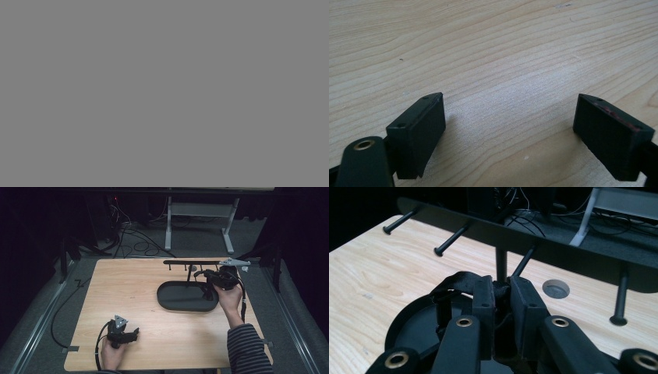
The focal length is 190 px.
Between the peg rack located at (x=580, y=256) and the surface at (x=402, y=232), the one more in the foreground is the peg rack located at (x=580, y=256).
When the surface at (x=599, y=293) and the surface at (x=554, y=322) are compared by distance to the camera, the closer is the surface at (x=554, y=322).
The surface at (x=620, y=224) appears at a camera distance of 168.0 centimeters.
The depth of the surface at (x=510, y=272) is 40.8 centimeters.
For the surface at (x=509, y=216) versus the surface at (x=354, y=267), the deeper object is the surface at (x=509, y=216).
